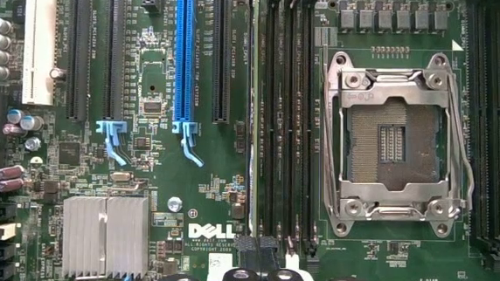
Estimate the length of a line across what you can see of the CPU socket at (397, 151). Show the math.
Real span ≈ 8.4 cm
Edge pixels: (397, 219), (399, 69)
Span in pixels = sqrt((399 - 397)^2 + (219 - 69)^2) = 150 px
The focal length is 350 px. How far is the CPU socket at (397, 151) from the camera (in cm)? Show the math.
Distance from the camera = focal length * real span / span in pixels = 350 * 8.4 / 150 = 19.6 cm
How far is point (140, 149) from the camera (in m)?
0.198
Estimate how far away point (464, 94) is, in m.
0.197
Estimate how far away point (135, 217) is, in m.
0.189
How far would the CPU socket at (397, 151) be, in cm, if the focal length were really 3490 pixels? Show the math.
Distance from the camera = focal length * real span / span in pixels = 3490 * 8.4 / 150 = 195.4 cm
